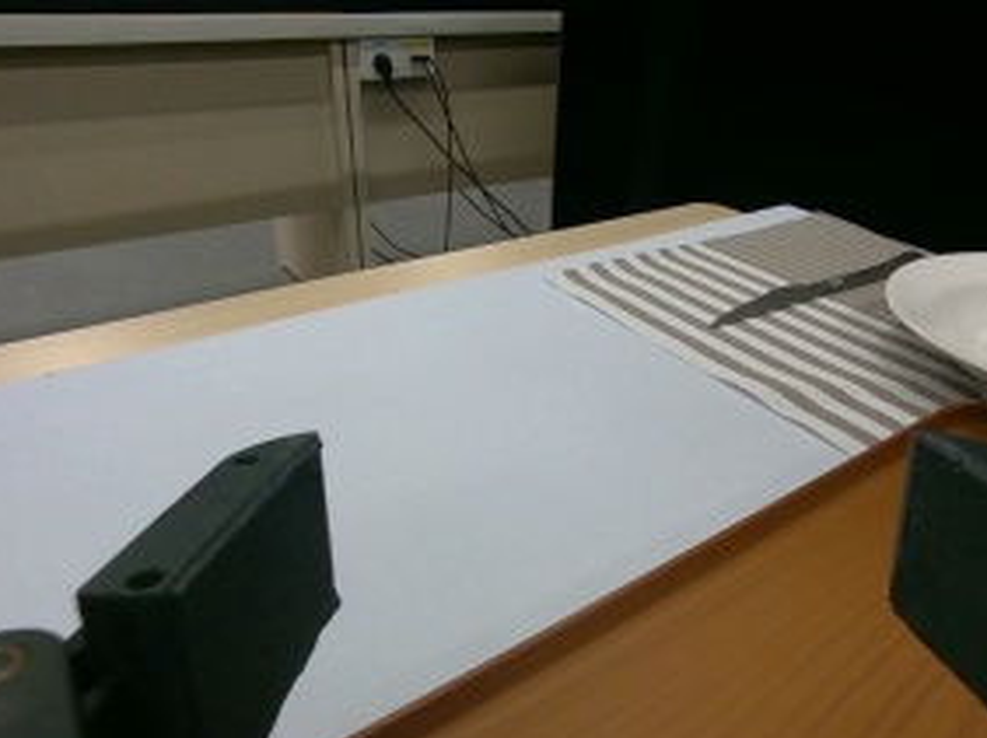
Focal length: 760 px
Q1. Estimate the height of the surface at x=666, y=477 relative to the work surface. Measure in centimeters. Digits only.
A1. 0.0

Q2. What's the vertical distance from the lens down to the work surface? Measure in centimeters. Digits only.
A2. 20.0

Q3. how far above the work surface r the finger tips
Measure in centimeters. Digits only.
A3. 13.5

